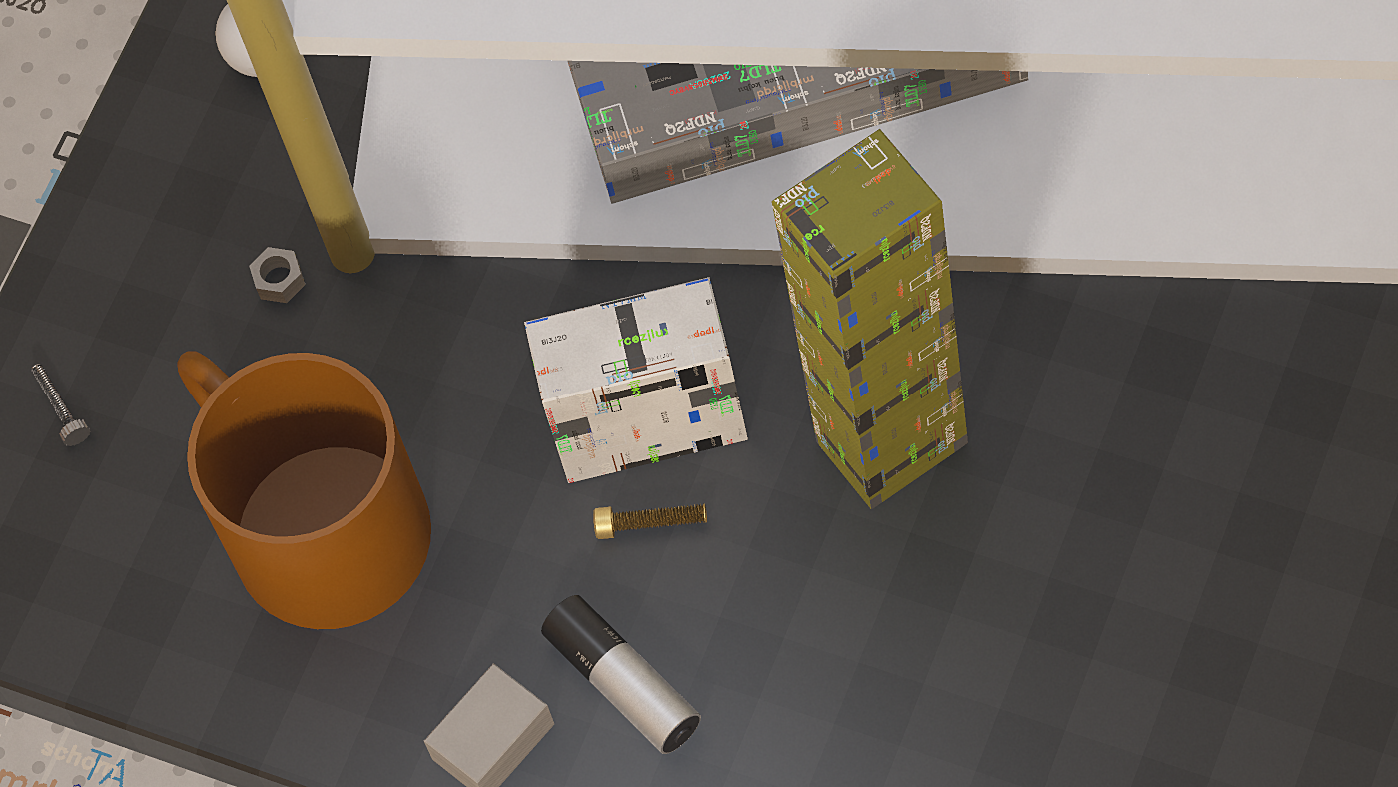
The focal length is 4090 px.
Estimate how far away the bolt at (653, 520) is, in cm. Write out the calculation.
Physical span ≈ 4.4 cm
Edges: (594, 523), (706, 519)
Span in pixels = √((706 − 594)² + (523 − 519)²) = 112 px
Depth = focal length × physical span / span in pixels = 4090 × 4.4 / 112 = 160.7 cm
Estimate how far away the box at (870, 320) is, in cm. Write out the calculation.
Physical span ≈ 6.1 cm
Edges: (796, 334), (952, 305)
Span in pixels = √((952 − 796)² + (334 − 305)²) = 159 px
Depth = focal length × physical span / span in pixels = 4090 × 6.1 / 159 = 156.9 cm
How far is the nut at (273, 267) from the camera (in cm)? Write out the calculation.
Physical span ≈ 2.5 cm
Edges: (267, 247), (286, 302)
Span in pixels = √((286 − 267)² + (302 − 247)²) = 58 px
Depth = focal length × physical span / span in pixels = 4090 × 2.5 / 58 = 176.3 cm
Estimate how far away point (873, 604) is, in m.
1.596
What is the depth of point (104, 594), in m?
1.632
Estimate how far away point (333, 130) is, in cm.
171.4
